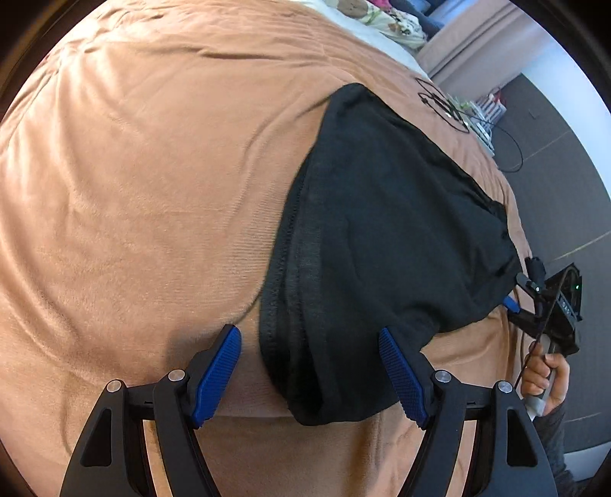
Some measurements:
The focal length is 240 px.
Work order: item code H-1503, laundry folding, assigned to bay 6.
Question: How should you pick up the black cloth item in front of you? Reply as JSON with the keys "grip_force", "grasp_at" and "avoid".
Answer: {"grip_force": "gentle but firm", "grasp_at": "an edge of the black cloth", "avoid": "pinching the blanket underneath"}

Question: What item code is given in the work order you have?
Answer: H-1503

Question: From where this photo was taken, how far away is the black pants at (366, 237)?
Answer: The depth is 0.158 meters.

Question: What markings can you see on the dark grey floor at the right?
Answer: Thin straight lines

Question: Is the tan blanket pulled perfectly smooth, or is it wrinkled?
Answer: Wrinkled

